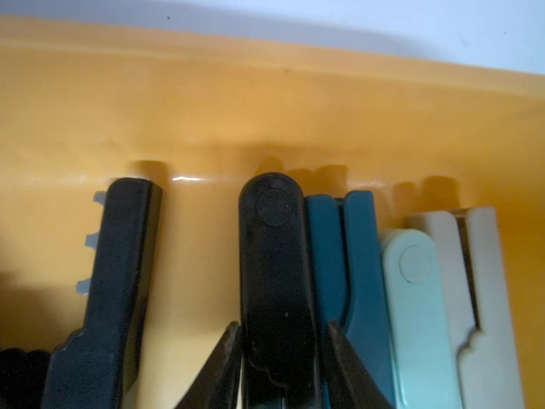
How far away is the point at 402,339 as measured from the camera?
103mm

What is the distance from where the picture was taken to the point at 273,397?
3.51 inches

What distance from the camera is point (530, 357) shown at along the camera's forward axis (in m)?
0.11

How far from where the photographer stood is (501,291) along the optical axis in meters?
0.11

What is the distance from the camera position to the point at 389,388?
98 millimetres

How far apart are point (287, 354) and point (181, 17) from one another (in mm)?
173

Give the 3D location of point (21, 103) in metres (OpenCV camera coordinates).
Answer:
(-0.076, -0.028, 0.073)

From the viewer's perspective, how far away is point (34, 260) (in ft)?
0.37

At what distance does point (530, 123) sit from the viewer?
83 millimetres

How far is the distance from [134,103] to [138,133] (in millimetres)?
18

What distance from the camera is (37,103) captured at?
0.07m

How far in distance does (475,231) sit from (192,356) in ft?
0.50

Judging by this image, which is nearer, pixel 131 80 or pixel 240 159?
pixel 131 80

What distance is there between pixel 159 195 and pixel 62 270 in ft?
0.18

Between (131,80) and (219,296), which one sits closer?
(131,80)

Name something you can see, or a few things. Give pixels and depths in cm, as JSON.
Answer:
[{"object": "closed black pliers", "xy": [274, 266], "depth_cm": 9.7}, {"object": "mint pliers", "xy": [416, 301], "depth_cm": 10.5}, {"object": "teal pliers", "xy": [345, 255], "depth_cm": 10.5}, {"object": "beige pliers", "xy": [479, 268], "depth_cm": 11.0}]

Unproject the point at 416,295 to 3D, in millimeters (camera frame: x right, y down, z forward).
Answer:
(68, 40, 105)

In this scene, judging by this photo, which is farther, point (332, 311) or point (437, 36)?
point (437, 36)
